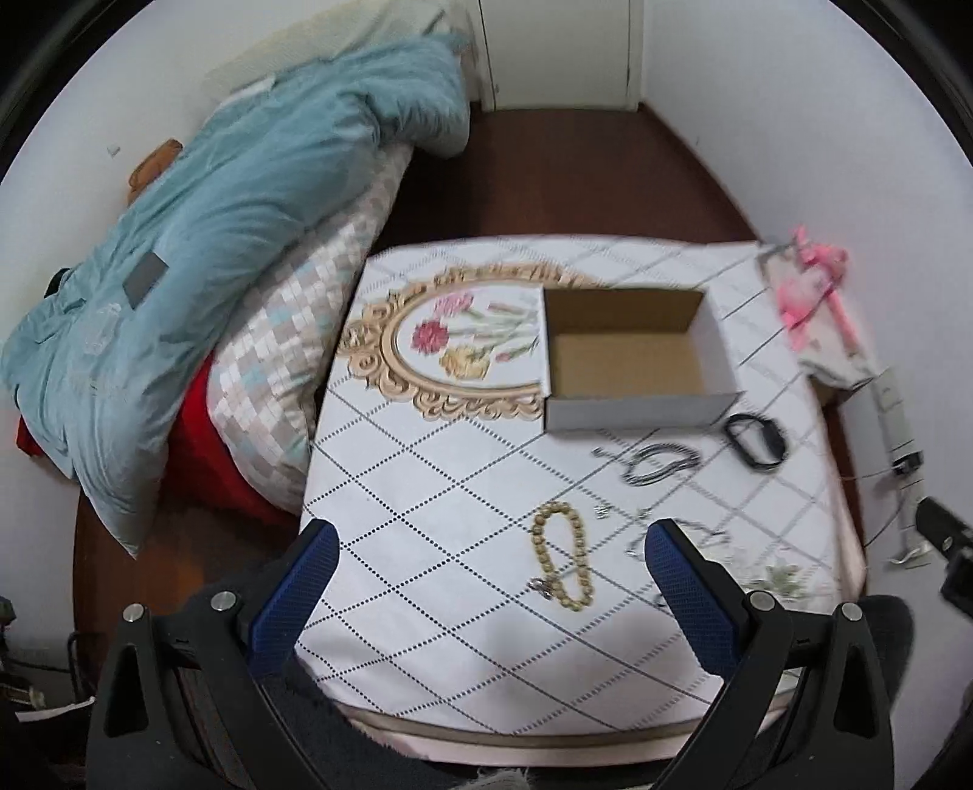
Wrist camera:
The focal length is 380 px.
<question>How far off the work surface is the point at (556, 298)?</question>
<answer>5.3 centimeters.</answer>
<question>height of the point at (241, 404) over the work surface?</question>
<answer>3.1 centimeters.</answer>
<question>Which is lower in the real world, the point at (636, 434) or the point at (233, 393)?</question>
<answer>The point at (636, 434).</answer>
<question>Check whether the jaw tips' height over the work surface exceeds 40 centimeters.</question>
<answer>No.</answer>
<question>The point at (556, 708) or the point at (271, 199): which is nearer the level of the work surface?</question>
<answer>The point at (556, 708).</answer>
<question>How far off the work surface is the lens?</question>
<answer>32.4 centimeters.</answer>
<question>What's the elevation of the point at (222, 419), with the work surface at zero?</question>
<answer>3.3 centimeters.</answer>
